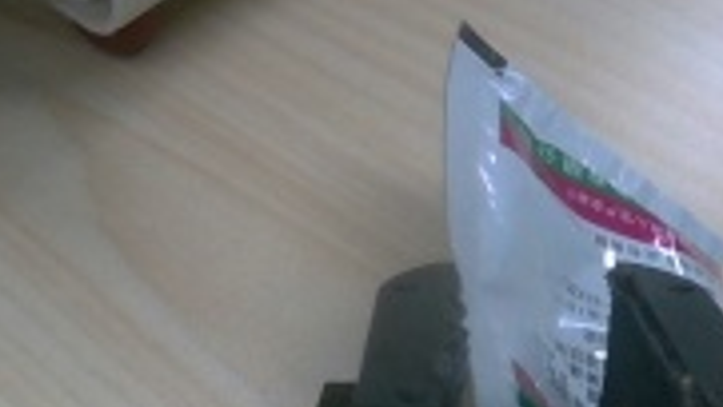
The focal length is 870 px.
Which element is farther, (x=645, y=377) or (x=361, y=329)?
(x=361, y=329)

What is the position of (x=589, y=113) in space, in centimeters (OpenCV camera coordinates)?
(5.0, -1.9, 18.7)

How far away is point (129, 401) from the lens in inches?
5.37

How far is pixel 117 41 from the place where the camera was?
18.4 centimetres

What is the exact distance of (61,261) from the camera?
6.01 inches

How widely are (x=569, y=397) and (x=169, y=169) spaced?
3.59 inches

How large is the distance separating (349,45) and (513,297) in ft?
0.307

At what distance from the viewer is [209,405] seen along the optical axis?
0.137 metres

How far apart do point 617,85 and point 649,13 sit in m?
0.030

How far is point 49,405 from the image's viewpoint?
0.135 meters

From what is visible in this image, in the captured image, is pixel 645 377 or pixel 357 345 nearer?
pixel 645 377

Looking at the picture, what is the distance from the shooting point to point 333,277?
0.506 feet

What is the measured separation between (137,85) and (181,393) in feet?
0.232

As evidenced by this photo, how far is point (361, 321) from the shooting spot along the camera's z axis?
5.85 inches

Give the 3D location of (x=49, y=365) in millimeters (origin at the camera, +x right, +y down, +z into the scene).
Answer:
(-48, 26, 140)

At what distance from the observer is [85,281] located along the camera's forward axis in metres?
0.150

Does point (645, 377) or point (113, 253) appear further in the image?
point (113, 253)
